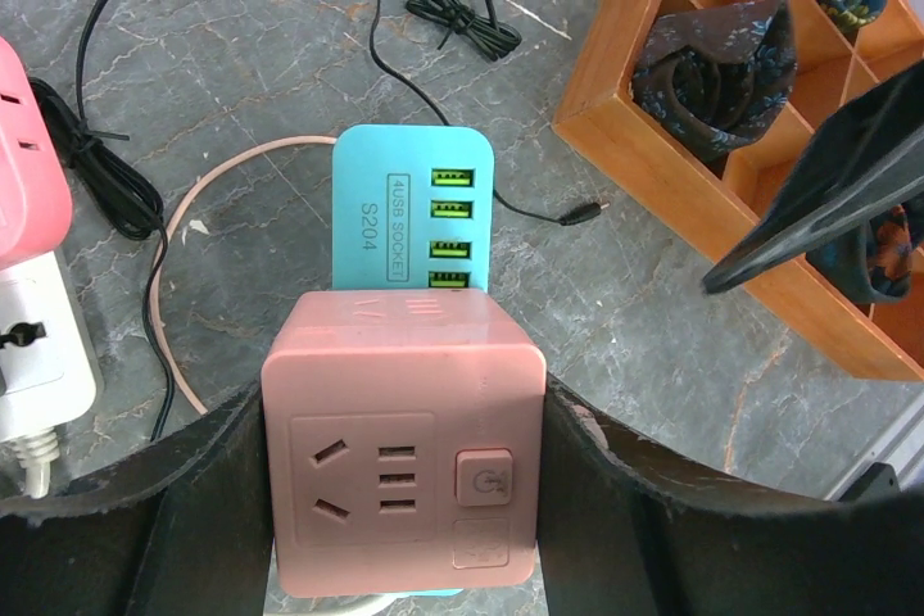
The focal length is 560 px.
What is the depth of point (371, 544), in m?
0.122
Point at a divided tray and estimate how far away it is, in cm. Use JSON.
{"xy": [683, 212], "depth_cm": 33.6}
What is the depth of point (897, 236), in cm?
36.7
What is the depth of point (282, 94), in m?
0.246
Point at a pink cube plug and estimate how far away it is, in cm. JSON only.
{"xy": [401, 443], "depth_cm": 11.6}
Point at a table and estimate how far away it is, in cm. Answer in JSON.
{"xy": [632, 322], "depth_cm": 33.6}
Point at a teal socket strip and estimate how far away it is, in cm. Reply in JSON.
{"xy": [413, 212], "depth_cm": 16.8}
